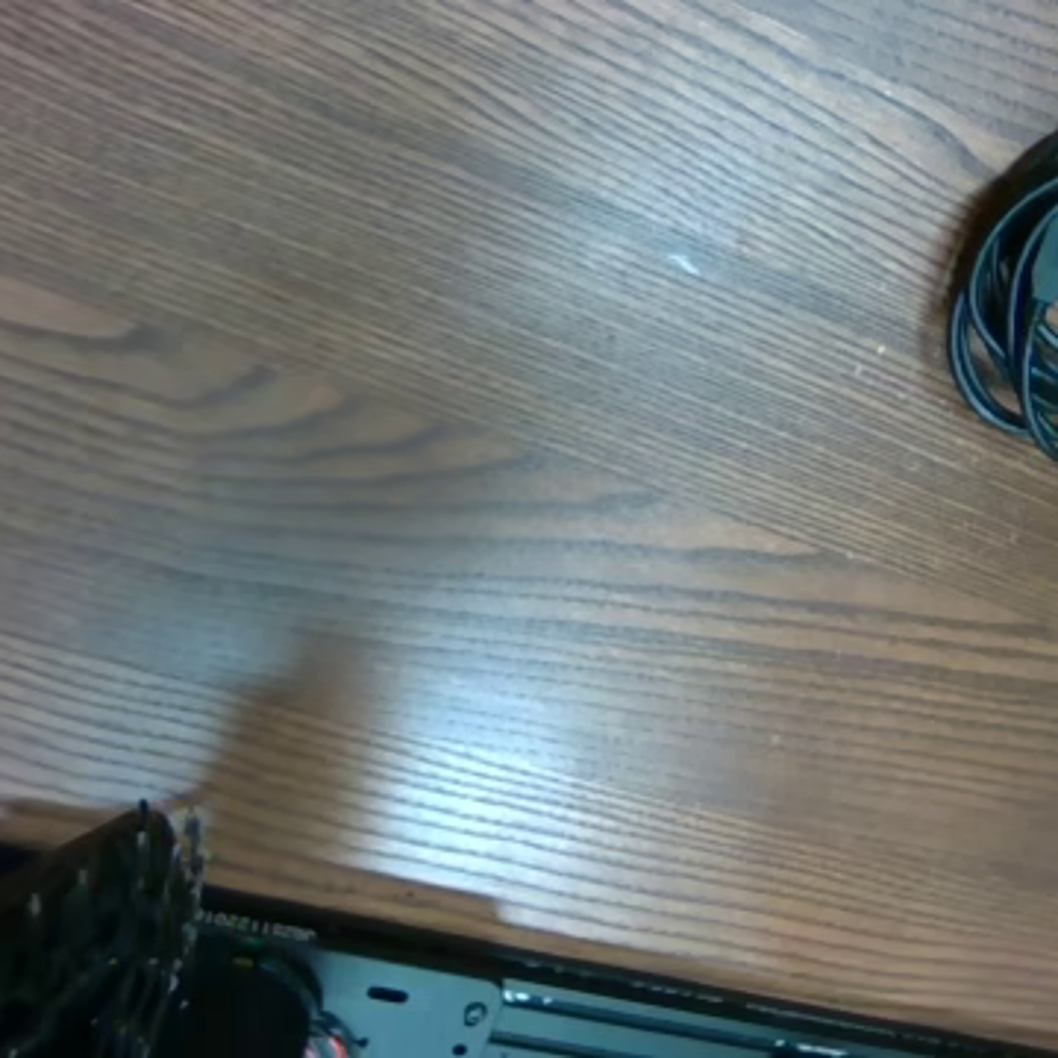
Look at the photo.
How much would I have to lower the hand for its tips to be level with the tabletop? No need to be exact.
about 26 cm

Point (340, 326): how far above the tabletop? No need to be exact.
about 0 cm

